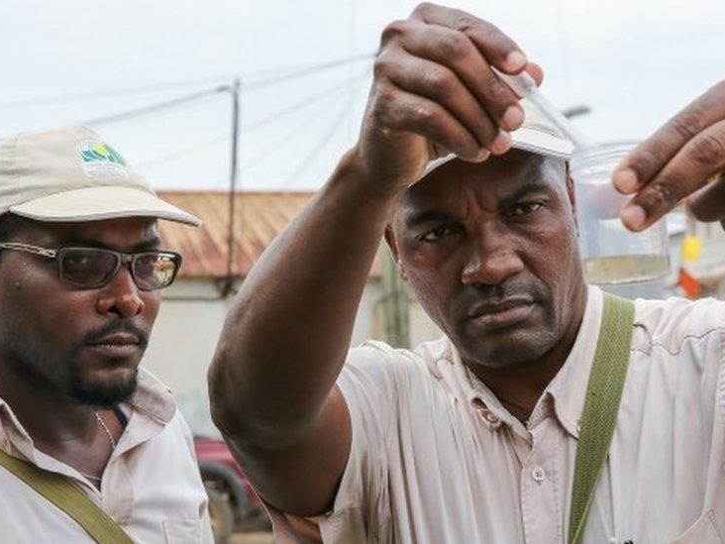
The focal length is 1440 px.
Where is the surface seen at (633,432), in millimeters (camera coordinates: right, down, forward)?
(470, 278, 2491)

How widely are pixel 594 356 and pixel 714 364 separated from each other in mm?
227

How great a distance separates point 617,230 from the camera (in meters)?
2.32

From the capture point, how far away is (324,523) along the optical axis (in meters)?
2.52

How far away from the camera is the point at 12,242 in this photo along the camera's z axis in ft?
12.5

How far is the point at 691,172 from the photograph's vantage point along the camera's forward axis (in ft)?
5.67

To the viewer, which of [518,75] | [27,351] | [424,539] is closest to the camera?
[518,75]

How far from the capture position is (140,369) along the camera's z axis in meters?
4.09

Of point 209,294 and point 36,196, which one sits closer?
point 36,196

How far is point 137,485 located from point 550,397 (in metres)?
1.52

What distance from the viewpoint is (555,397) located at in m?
2.58

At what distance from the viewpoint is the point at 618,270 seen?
7.91ft

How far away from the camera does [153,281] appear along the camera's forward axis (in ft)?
12.8

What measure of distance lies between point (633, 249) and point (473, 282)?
0.29 m

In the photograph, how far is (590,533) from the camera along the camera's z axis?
7.93 feet

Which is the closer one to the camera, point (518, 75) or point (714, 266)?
point (518, 75)

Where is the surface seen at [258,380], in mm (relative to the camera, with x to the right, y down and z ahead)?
(-167, 173, 2313)

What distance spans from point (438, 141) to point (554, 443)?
2.62 ft

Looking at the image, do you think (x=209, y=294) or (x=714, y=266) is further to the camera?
(x=714, y=266)

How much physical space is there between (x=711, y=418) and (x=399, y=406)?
554mm

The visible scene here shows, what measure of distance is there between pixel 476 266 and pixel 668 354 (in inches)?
14.9

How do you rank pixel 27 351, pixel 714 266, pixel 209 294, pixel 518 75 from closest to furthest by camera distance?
pixel 518 75 < pixel 27 351 < pixel 209 294 < pixel 714 266

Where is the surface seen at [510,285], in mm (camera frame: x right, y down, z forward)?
(258, 24, 2507)
